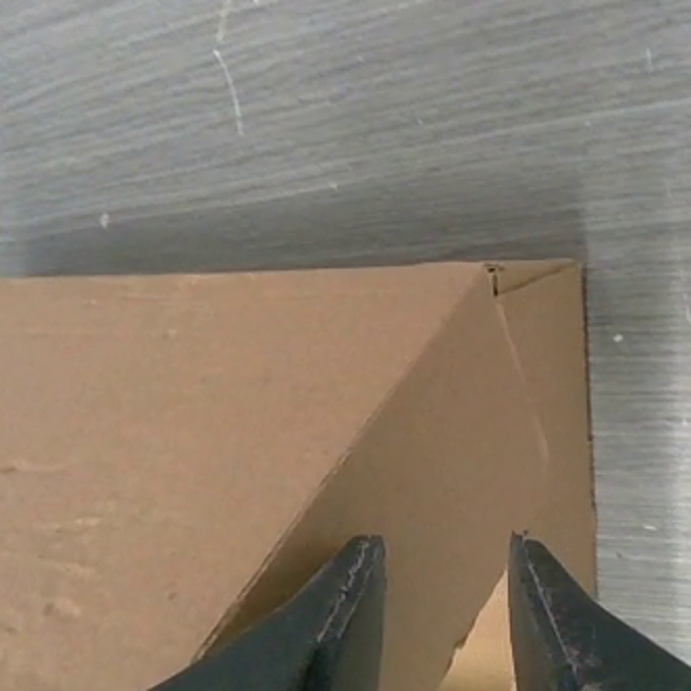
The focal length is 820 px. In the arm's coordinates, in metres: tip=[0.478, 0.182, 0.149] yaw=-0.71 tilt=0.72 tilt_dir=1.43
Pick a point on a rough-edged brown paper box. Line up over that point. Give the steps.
Rough-edged brown paper box: at (67, 477)
Where the gripper would land: (618, 402)
Offset right in the picture ≈ -0.081 m
Offset up in the picture ≈ 0.005 m, ignoring height (the point only appears below the landing spot because of the viewpoint)
Picture right, in the arm's axes = (cos(yaw), sin(yaw)) = (cos(-0.71), sin(-0.71)) = (0.758, -0.652)
Picture up, in the arm's axes = (-sin(yaw), cos(yaw)) = (0.652, 0.758)
Move = offset right · picture right + offset up · picture up = -0.081 · (0.758, -0.652) + 0.005 · (0.652, 0.758) = (-0.058, 0.057) m
Goal = tip + move = (0.478, 0.182) + (-0.058, 0.057) = (0.420, 0.239) m
Distance to move = √((-0.058)² + 0.057²) = 0.081 m
Lined up to begin with (within 0.02 m)? 0.081 ≥ 0.02, so no
